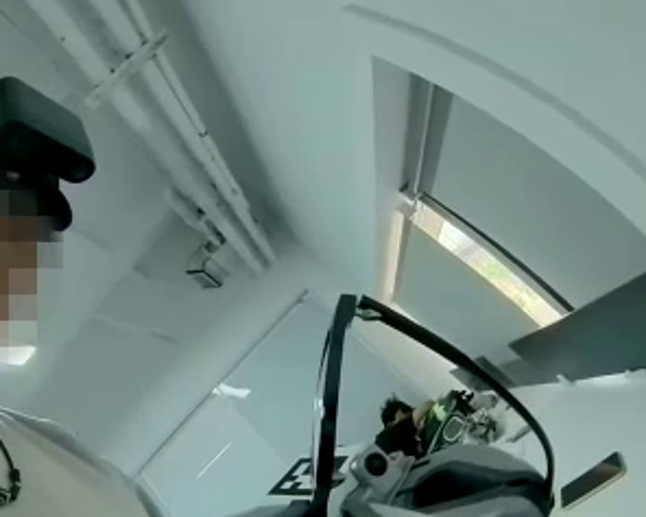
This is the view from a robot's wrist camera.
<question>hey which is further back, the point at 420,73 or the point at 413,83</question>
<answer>the point at 413,83</answer>
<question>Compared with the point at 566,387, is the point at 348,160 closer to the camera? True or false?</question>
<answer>false</answer>
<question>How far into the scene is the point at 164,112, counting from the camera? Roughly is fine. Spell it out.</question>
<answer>one thousand five hundred forty-three millimetres</answer>
